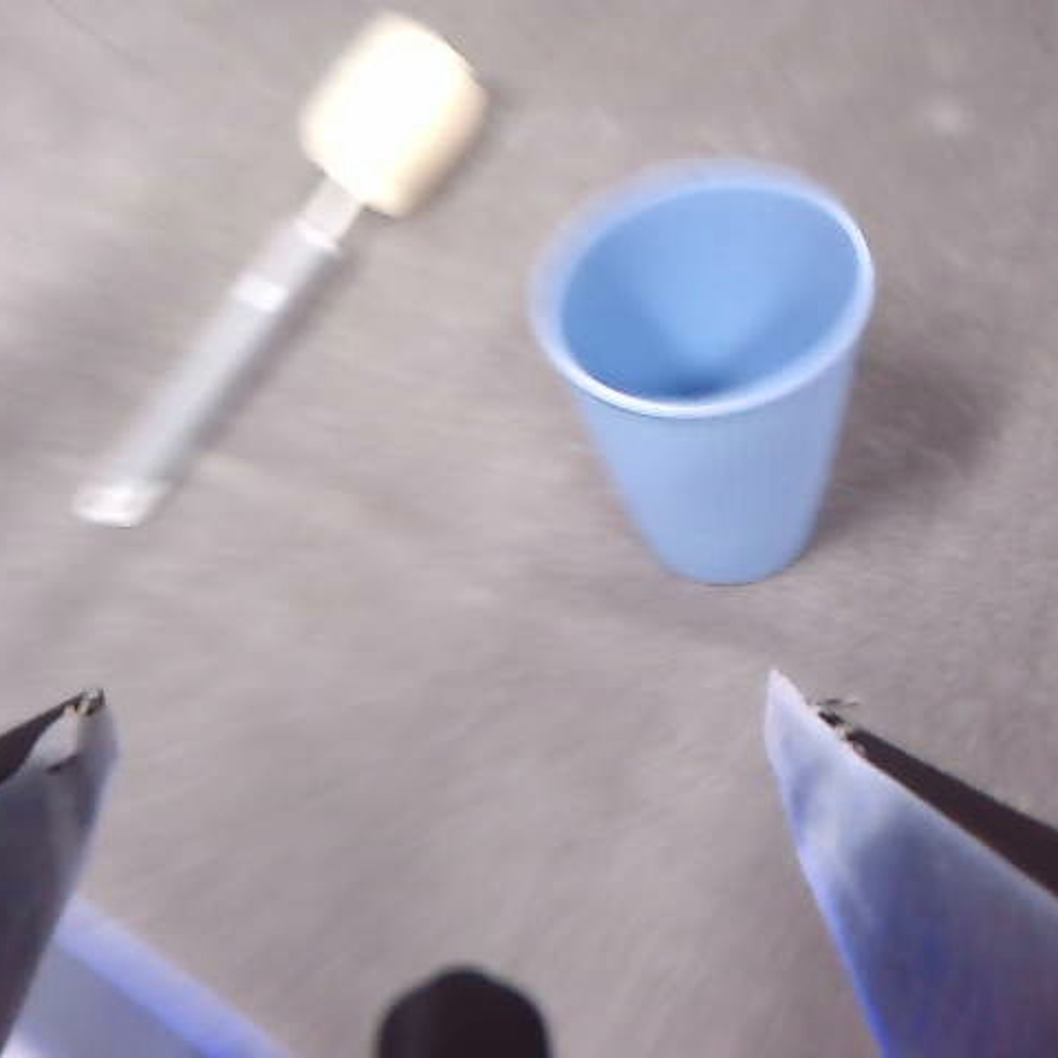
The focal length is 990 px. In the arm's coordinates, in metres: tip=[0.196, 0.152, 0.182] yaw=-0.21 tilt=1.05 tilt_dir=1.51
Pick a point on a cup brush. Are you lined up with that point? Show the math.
Cup brush: pixel (303, 241)
Spot straight below the gripper: (597, 1016)
Error right in the image ≈ -0.108 m
Error up in the image ≈ 0.335 m
Image right, in the arm's axes = (cos(yaw), sin(yaw)) = (cos(-0.21), sin(-0.21)) = (0.978, -0.208)
Image up, in the arm's axes = (-sin(yaw), cos(yaw)) = (0.208, 0.978)
Move = error right * image right + error up * image up = -0.108 * (0.978, -0.208) + 0.335 * (0.208, 0.978) = (-0.036, 0.350) m
Target = tip + move = (0.196, 0.152) + (-0.036, 0.350) = (0.160, 0.502) m
Length of the move = sqrt((-0.036)^2 + 0.350^2) = 0.352 m
Lined up (within 0.02 m)? 0.352 >= 0.02, so no
